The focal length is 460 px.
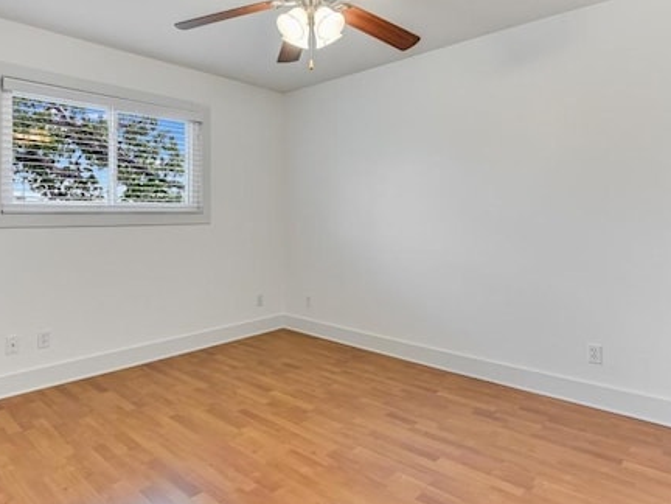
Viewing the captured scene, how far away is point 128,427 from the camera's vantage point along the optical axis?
259cm

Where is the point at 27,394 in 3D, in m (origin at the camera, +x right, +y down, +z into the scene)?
(-2.06, 0.94, 2.98)

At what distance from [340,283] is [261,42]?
2232 mm

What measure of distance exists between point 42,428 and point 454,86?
11.6 feet

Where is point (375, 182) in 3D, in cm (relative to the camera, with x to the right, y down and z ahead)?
(34, -62, 406)

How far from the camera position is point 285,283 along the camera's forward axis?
489 cm

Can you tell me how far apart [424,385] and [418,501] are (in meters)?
1.38

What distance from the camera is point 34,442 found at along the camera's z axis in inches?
93.6

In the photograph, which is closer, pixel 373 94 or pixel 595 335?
pixel 595 335

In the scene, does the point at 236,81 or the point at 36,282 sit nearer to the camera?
the point at 36,282

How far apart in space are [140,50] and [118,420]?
267cm

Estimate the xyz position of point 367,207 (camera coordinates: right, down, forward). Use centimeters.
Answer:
(27, -41, 413)

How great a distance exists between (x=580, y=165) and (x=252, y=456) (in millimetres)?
2603

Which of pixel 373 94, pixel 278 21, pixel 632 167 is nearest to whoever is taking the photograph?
pixel 278 21

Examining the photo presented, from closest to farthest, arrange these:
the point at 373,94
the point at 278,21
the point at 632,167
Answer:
the point at 278,21 < the point at 632,167 < the point at 373,94

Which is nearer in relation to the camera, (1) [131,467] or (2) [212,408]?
(1) [131,467]

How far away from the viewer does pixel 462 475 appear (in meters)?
2.23

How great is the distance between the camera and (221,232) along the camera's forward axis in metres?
4.25

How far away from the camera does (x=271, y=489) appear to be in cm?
206

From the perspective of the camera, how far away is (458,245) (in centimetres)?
357

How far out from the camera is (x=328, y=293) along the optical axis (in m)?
4.49

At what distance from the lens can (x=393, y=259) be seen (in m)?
3.96

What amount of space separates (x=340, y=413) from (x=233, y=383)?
87 cm
